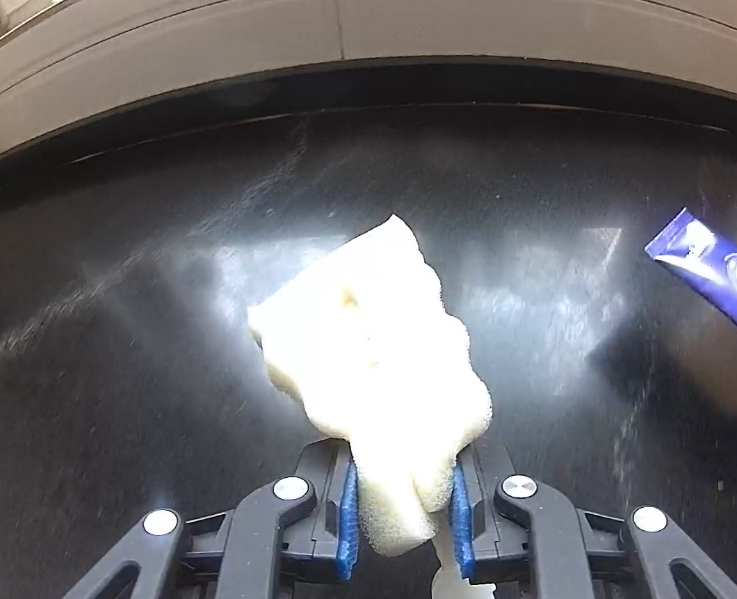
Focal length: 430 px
Question: The spot at pixel (245,579) — depth?
Answer: Roughly 0.054 m

Question: What's the camera's distance to the spot at pixel (639,101)?
Answer: Roughly 0.318 m

Question: The spot at pixel (544,211) is how far from the camera?
Answer: Roughly 0.247 m

Question: dist the spot at pixel (544,211) to the spot at pixel (245,579)?
Answer: Roughly 0.252 m

